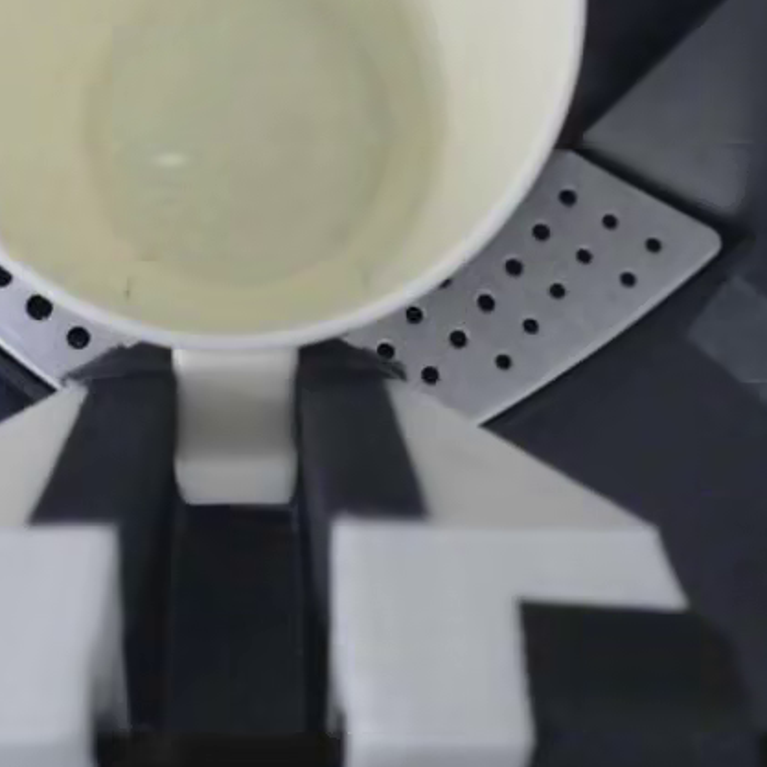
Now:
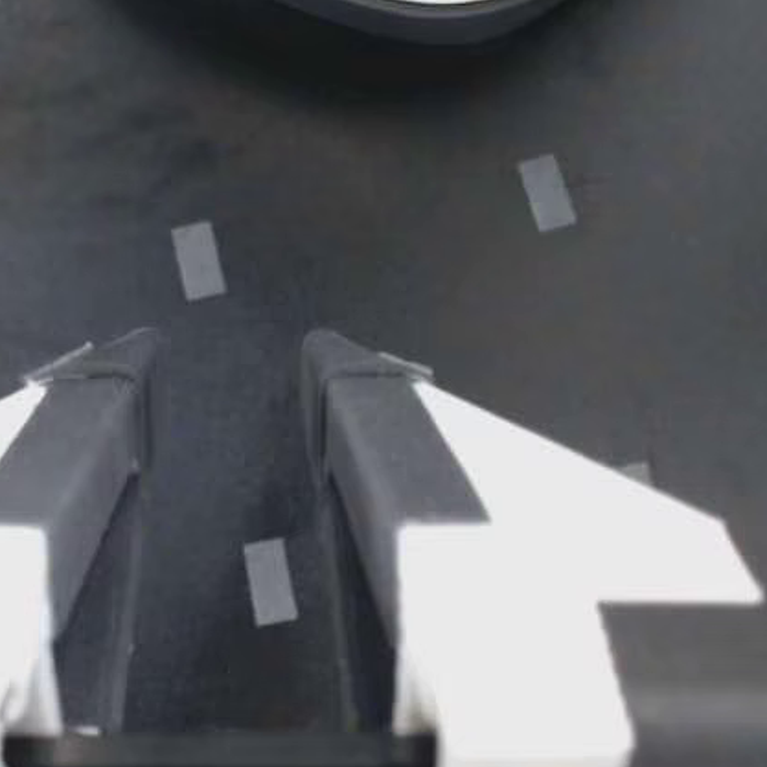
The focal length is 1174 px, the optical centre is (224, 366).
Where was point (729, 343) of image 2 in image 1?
out of view
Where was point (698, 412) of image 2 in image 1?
out of view
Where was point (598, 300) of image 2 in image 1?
out of view
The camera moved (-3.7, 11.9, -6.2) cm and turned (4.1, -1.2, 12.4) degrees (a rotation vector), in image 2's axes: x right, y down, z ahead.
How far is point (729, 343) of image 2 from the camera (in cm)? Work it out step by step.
Same point in image 1: out of view, so can't triangulate
Depth ≈ 28.7 cm
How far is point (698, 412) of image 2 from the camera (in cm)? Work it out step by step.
Same point in image 1: out of view, so can't triangulate
Depth ≈ 28.3 cm
